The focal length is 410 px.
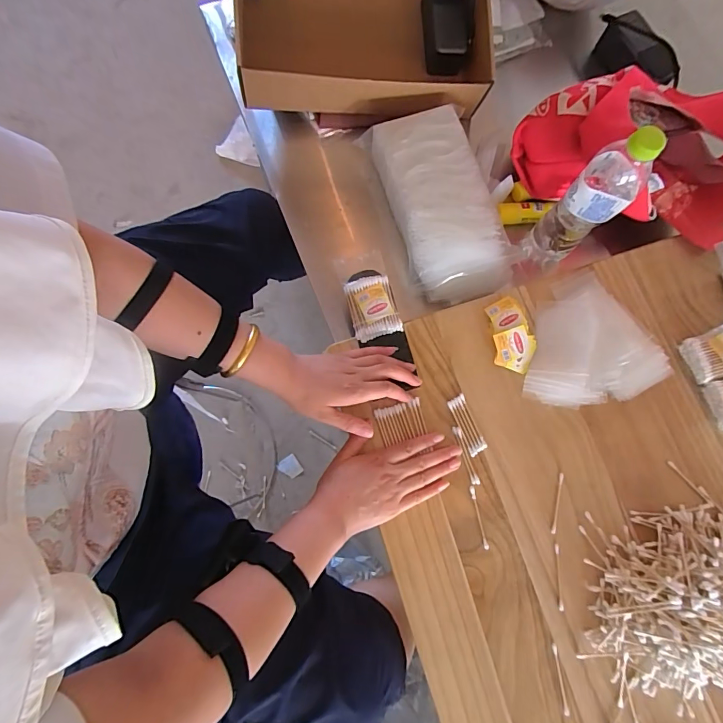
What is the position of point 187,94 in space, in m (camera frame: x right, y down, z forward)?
(-0.511, -0.782, 1.212)

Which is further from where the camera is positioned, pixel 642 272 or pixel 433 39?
pixel 433 39

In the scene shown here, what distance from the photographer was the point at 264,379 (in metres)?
0.454

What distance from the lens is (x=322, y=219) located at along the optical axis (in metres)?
0.673

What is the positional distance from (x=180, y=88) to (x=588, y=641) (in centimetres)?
156.4

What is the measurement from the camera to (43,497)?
0.729 ft

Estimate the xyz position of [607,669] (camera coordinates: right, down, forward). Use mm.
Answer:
(274, 343, 462)

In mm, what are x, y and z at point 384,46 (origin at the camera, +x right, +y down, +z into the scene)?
(38, -504, 662)

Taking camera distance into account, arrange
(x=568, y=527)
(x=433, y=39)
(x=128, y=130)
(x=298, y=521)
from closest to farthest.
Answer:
1. (x=298, y=521)
2. (x=568, y=527)
3. (x=433, y=39)
4. (x=128, y=130)

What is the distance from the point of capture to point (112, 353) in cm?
24.5

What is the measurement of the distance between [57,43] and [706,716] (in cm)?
202.5

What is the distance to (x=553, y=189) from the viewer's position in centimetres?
57.9

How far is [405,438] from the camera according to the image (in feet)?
1.682

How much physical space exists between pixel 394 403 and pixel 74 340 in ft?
1.232

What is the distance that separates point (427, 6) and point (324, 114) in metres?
0.219

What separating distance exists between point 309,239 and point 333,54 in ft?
0.963

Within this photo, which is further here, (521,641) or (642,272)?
(642,272)

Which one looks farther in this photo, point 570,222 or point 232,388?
point 232,388

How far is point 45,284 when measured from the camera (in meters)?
0.186

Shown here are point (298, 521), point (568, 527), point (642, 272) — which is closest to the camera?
point (298, 521)

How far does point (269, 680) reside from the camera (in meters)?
0.398

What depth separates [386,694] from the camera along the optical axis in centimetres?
43.0

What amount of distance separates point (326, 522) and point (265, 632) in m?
0.116
